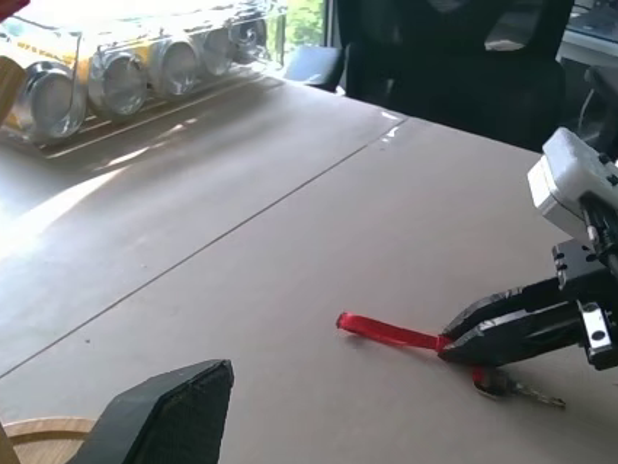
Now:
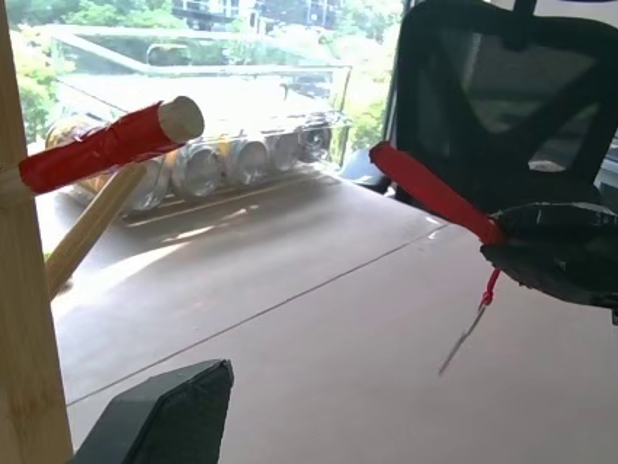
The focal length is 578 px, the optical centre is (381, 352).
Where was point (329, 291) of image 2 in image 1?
[287, 207]
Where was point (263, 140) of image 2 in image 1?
[189, 39]
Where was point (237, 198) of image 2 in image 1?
[170, 112]
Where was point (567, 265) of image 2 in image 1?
moved
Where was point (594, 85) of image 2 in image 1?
out of view
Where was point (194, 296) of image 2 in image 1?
[136, 229]
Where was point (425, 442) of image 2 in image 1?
[412, 362]
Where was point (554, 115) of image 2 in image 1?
out of view
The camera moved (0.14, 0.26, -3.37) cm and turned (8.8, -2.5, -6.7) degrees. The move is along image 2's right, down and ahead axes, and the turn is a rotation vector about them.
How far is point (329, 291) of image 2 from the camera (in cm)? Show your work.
Match in image 1: (287, 207)
Lens distortion: small
Corrected for the turn = (287, 207) rotated by (-8.8, 2.5, 6.7) degrees = (327, 291)
Parallax in x = 327 - 329 = -2 px, too small to triangulate
Depth by eye ≈ 49.4 cm
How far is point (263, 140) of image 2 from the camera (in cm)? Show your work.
Match in image 1: (189, 39)
Lens distortion: too large to triangulate
Depth by eye ≈ 59.3 cm
